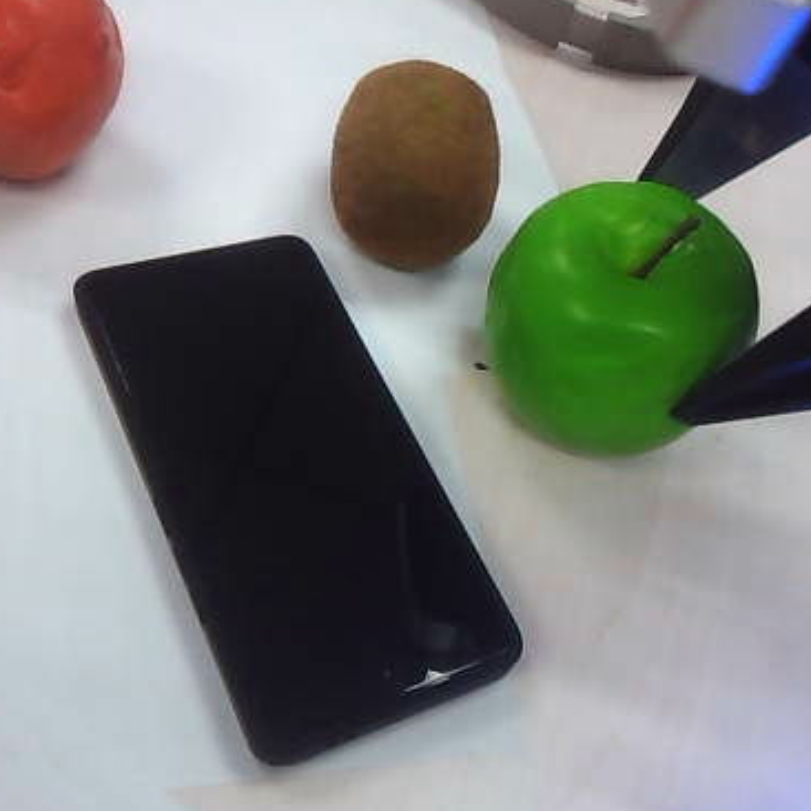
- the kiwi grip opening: 6 cm
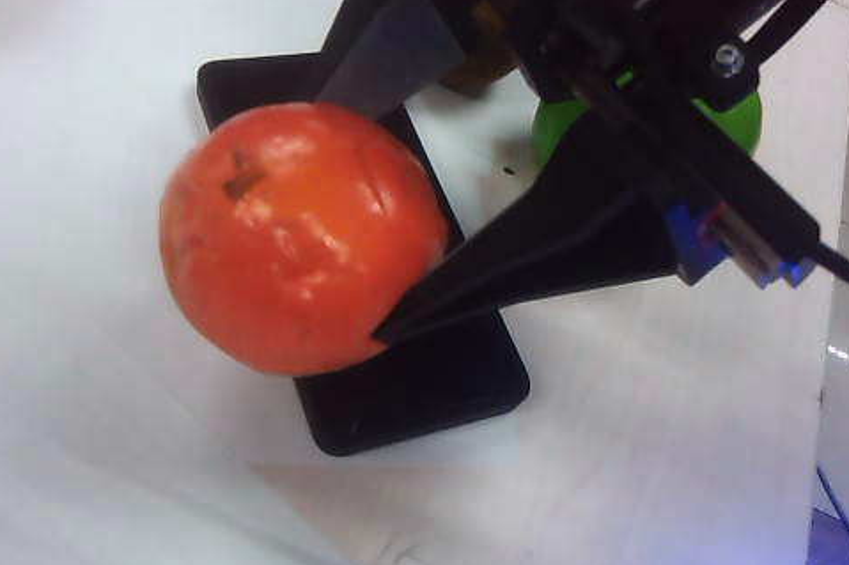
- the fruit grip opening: 7 cm
